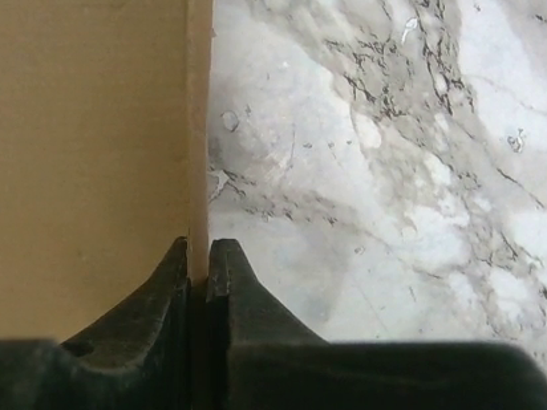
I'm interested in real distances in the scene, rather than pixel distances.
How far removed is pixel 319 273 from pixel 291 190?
0.110 ft

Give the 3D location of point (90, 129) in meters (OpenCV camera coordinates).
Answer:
(-0.055, -0.023, 0.153)

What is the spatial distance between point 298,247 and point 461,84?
7.8 centimetres

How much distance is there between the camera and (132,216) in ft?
0.539

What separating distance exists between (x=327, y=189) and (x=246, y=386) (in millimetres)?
149

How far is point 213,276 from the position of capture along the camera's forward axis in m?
0.111

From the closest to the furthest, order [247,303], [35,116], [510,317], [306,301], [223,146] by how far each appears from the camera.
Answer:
[247,303] < [35,116] < [223,146] < [306,301] < [510,317]

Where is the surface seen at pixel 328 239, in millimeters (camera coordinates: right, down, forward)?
(19, 12, 187)

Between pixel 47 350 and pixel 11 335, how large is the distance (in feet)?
0.516

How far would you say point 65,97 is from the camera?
0.488ft

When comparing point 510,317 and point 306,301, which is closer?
point 306,301

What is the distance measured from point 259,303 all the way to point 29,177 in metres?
0.096

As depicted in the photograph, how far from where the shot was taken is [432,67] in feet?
0.575

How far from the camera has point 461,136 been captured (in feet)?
0.608

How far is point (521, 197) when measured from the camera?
0.198 m

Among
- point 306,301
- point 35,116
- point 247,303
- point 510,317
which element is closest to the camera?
point 247,303

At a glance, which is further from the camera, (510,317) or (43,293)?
(510,317)

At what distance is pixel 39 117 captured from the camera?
0.149m

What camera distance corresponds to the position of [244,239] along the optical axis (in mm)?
180

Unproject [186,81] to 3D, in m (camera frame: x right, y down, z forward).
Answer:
(-0.027, -0.038, 0.158)

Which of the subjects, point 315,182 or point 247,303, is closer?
point 247,303

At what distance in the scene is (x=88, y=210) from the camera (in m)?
0.160
